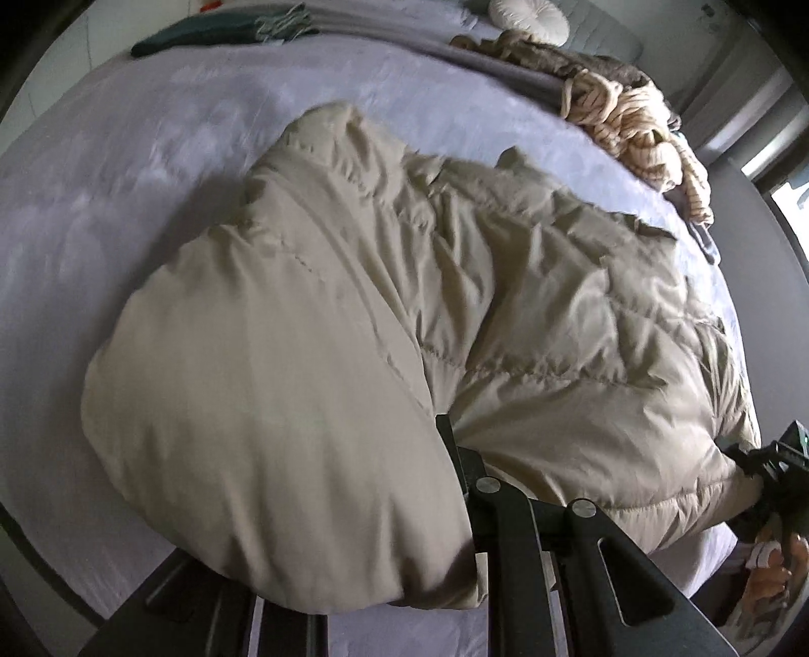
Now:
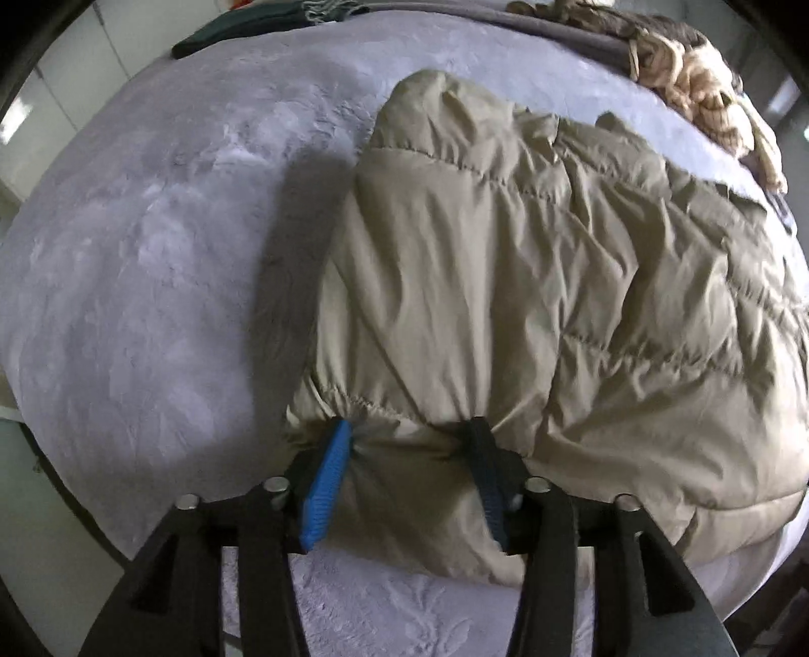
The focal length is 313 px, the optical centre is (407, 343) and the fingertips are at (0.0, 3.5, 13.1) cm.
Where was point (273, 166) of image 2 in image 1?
[184, 192]
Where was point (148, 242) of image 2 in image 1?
[69, 260]
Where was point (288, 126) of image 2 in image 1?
[206, 151]
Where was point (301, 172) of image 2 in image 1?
[206, 200]
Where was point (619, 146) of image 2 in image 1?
[499, 180]
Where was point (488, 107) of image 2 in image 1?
[381, 142]
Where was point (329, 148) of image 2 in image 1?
[236, 178]
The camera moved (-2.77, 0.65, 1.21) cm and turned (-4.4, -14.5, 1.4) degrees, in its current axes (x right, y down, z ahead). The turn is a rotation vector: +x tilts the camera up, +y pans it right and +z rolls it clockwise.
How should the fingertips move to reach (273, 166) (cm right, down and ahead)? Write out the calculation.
In image 1: (184, 192)
Lens distortion: too large to triangulate
Depth by eye ≈ 19.8 cm
Right of the camera ≈ -10.3 cm
Down from the camera ≈ -13.8 cm
Offset = (right, down, depth) - fingertips = (-10.3, -13.8, 19.8) - (0.0, 3.5, 13.1) = (-10.3, -17.3, 6.7) cm
Would the fingertips close on that exact spot? no
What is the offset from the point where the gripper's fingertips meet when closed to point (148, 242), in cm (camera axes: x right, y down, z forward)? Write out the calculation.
In image 1: (69, 260)
Lens distortion: too large to triangulate
Depth by eye ≈ 16.2 cm
Right of the camera ≈ -19.1 cm
Down from the camera ≈ -7.5 cm
Offset = (right, down, depth) - fingertips = (-19.1, -7.5, 16.2) - (0.0, 3.5, 13.1) = (-19.1, -11.0, 3.1) cm
Would the fingertips close on that exact spot? no
